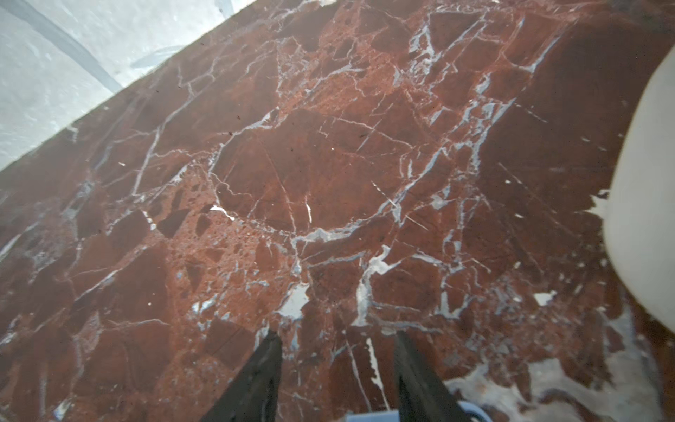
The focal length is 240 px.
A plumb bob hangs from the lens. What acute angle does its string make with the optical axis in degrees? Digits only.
31
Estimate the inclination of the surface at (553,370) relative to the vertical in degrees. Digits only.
90
